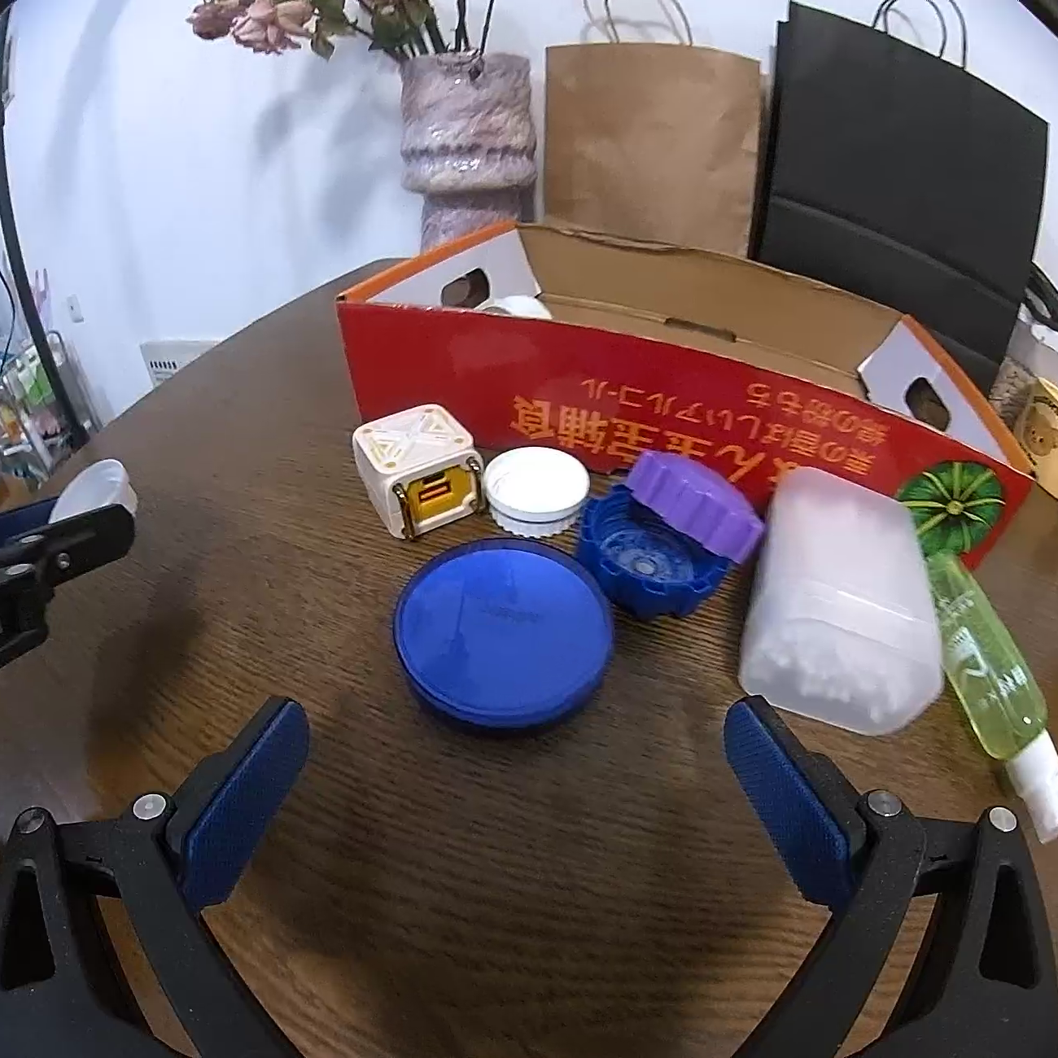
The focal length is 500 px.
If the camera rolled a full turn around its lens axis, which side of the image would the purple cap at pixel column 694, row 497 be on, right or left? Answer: right
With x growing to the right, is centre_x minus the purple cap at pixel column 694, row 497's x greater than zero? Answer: no
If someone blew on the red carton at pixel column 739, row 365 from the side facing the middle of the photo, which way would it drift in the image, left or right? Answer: right
